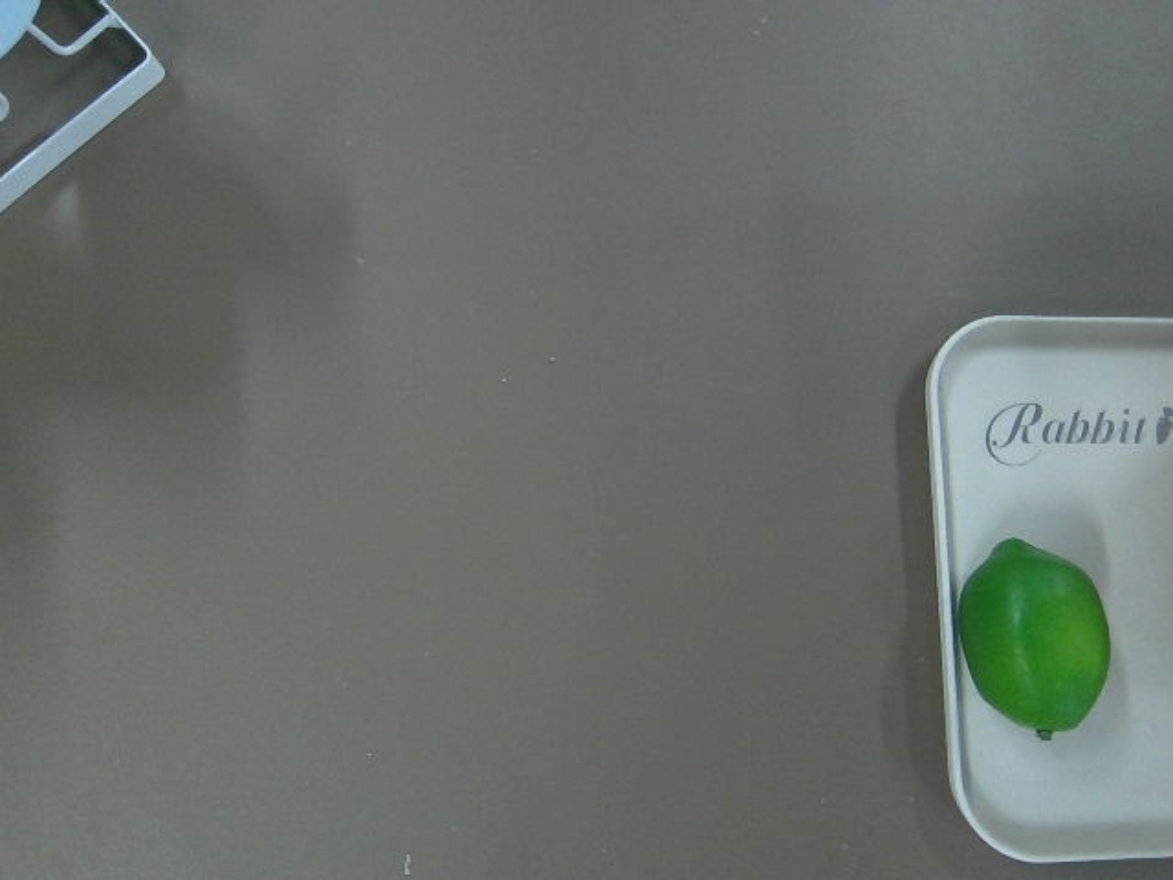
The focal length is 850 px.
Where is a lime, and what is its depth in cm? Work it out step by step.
Pixel: (1032, 622)
Endpoints: (992, 705), (1076, 567)
Apparent span = √((1076 − 992)² + (705 − 567)²) = 162 px
Real span ≈ 6.0 cm
Distance = focal length × real span ÷ apparent span = 850 × 6.0 ÷ 162 = 31.5 cm
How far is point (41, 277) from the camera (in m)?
0.346
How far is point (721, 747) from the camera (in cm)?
34.4
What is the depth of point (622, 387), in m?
0.358
